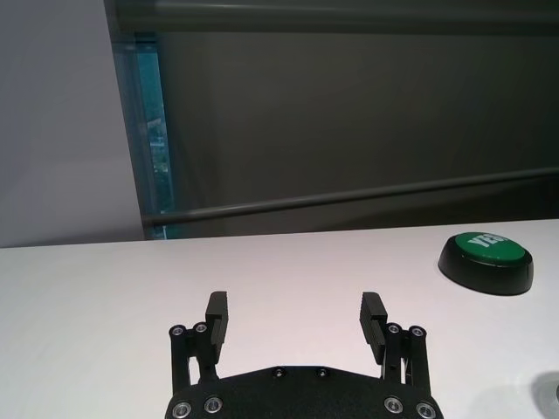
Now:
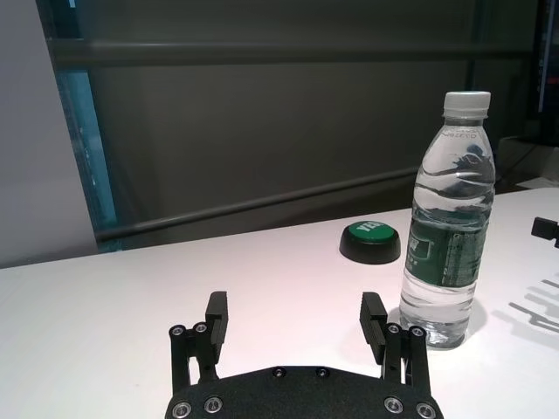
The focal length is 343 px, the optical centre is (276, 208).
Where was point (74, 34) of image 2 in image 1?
out of view
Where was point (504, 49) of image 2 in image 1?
out of view
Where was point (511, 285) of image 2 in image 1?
out of view
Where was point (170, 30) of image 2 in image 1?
out of view
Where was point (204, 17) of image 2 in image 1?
out of view
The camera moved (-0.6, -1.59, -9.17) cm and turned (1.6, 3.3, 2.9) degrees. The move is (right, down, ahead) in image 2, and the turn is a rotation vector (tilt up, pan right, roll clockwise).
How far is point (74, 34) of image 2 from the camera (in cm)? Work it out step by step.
In image 1: out of view, so can't triangulate
Estimated depth ≈ 59.5 cm
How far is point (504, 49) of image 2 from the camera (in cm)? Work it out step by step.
In image 1: out of view, so can't triangulate
Estimated depth ≈ 110.2 cm
